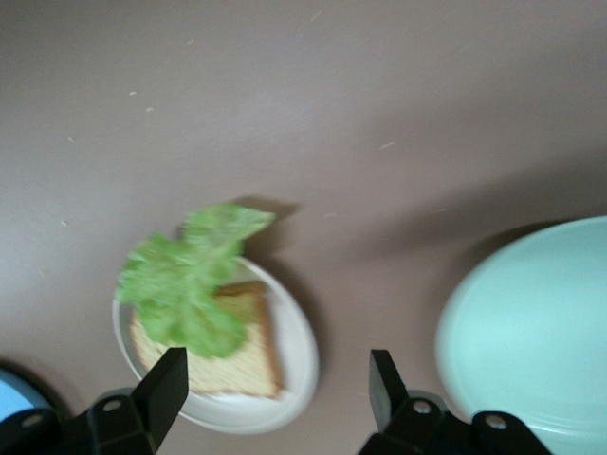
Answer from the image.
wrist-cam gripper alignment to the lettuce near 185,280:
left: 8.3 cm; up: 0.5 cm
